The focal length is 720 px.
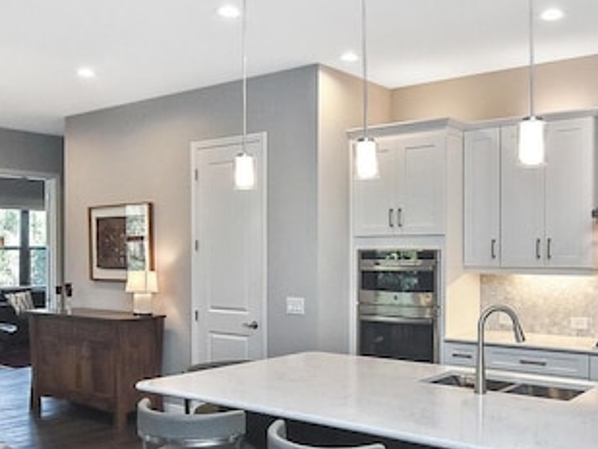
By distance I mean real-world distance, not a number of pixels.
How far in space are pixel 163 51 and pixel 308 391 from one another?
10.0 ft

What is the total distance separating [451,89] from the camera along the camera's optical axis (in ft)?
18.6

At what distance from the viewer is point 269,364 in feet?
11.8

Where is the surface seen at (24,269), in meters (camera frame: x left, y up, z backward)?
(4.72, -0.81, -12.76)

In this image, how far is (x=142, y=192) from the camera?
6671 mm

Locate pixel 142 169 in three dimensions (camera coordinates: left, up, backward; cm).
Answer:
(140, 48, -668)

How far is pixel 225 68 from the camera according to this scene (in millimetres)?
5531

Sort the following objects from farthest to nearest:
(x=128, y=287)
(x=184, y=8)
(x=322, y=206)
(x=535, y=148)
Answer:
(x=128, y=287) > (x=322, y=206) > (x=184, y=8) > (x=535, y=148)

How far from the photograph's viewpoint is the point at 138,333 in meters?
6.10

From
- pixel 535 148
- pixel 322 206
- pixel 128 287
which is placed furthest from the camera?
pixel 128 287

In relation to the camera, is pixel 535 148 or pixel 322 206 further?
pixel 322 206

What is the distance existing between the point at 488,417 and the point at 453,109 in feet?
11.9

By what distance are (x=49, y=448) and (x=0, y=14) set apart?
305 cm

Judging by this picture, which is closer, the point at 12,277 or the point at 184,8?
the point at 184,8

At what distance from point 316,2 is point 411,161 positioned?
1.46 m

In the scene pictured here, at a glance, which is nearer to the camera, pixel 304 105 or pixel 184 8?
pixel 184 8

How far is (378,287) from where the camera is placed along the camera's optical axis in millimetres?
5185

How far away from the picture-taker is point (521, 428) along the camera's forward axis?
223 cm

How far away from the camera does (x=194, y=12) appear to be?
4294 millimetres

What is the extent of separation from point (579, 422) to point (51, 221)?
297 inches

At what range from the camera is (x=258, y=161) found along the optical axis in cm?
566

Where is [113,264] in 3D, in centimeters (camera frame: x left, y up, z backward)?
(175, -39, -695)

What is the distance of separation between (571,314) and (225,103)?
3152mm
